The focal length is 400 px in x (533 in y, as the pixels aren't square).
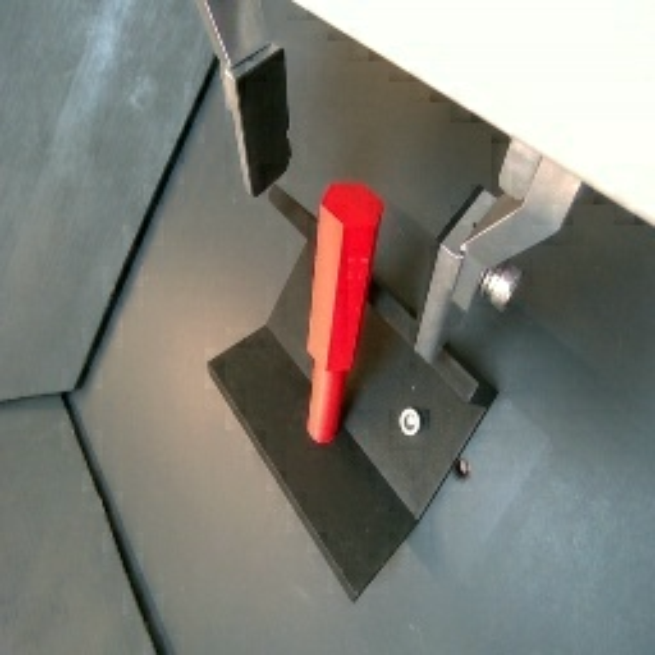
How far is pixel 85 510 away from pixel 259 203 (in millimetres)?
225

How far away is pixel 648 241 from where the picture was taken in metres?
0.156

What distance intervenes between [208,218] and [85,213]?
0.109m

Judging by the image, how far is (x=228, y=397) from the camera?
211 millimetres

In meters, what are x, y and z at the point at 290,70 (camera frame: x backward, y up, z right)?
(-0.265, 0.129, -0.020)

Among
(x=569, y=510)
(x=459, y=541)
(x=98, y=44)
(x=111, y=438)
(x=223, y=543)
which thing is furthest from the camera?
(x=111, y=438)

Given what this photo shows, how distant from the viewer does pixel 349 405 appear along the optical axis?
208 mm

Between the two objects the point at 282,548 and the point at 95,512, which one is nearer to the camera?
the point at 282,548

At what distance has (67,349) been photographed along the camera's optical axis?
13.37 inches

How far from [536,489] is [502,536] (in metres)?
0.021

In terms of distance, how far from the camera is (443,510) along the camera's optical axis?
0.185 metres

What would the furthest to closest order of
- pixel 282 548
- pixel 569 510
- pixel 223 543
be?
pixel 223 543, pixel 282 548, pixel 569 510

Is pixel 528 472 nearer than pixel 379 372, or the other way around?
pixel 528 472

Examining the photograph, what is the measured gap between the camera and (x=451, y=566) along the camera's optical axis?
18.0 centimetres

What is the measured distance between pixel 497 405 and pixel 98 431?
1.020 feet

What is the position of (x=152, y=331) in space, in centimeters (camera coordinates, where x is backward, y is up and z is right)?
(-31.1, -0.3, -13.1)

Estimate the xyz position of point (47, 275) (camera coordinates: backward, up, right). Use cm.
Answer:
(-32.4, 3.2, -22.4)

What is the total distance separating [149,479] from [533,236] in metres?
0.287

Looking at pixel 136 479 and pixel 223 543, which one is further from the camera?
pixel 136 479

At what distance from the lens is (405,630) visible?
0.615ft

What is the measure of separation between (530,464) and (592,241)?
7.5 centimetres

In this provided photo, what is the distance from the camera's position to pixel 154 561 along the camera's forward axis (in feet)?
0.922

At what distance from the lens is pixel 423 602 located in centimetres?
18.5
